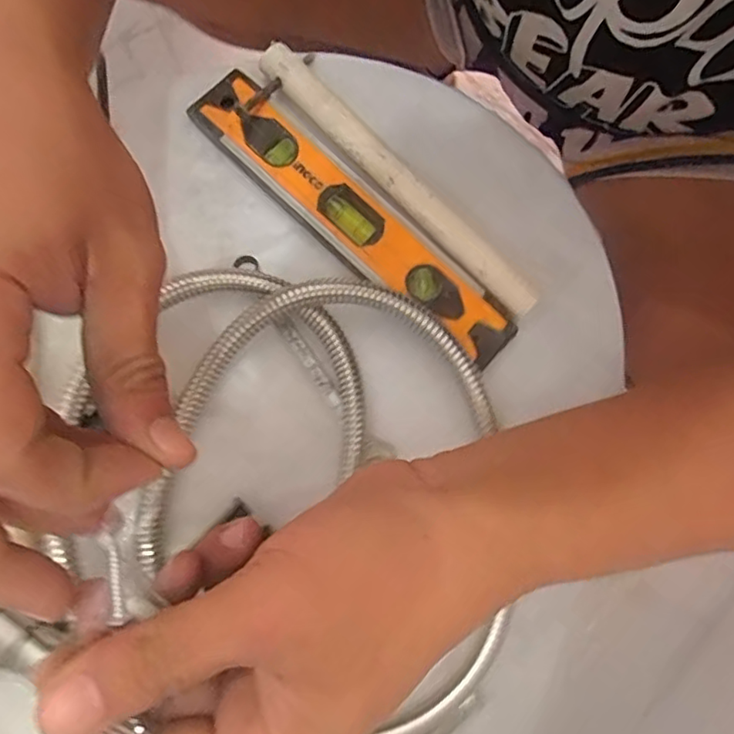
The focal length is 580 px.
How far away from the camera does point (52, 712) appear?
152 mm

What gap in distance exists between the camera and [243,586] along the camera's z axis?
0.159m

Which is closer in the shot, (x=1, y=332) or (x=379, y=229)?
(x=1, y=332)

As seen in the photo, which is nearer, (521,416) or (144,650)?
(144,650)

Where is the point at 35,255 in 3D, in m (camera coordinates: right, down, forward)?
(-0.084, -0.028, 0.146)

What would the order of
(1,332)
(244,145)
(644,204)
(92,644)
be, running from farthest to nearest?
(644,204) > (244,145) > (92,644) > (1,332)

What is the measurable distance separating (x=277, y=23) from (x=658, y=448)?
1.568 ft

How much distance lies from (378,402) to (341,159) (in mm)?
137

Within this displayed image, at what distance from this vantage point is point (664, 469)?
0.658 ft

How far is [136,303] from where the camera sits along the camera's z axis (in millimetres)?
173

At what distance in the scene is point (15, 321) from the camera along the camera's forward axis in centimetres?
14.3

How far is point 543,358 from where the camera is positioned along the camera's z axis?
333mm

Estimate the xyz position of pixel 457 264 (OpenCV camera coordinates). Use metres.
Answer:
(0.050, -0.057, 0.318)

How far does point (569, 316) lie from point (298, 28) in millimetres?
372

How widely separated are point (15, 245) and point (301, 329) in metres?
0.181

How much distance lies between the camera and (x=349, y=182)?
322mm

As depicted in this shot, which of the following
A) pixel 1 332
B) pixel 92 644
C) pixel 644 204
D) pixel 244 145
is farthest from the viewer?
pixel 644 204

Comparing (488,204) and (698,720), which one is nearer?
(488,204)

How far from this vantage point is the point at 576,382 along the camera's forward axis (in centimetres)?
32.6

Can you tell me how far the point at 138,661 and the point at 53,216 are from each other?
4.76 inches

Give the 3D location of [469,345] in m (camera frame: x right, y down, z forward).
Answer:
(0.055, -0.012, 0.309)

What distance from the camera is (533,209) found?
0.344m
